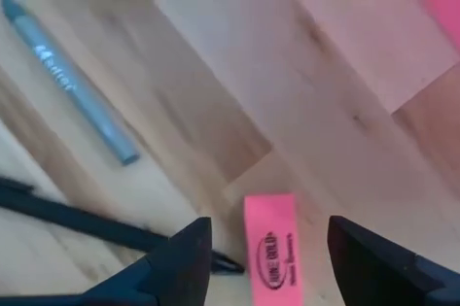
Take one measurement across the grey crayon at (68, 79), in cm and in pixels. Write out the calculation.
Physical size ~ 1.0 cm
Endpoints: (60, 87), (79, 72)
Size in pixels = sqrt((79 - 60)**2 + (87 - 72)**2) = 24 px
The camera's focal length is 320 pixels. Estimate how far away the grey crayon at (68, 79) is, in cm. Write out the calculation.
Depth = focal length * physical size / size in pixels = 320 * 1.0 / 24 = 13.3 cm
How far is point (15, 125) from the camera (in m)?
0.138
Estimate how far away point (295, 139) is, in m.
0.128
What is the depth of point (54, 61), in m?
0.130
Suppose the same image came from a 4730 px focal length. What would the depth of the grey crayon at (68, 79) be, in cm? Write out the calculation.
Depth = focal length * physical size / size in pixels = 4730 * 1.0 / 24 = 197.1 cm
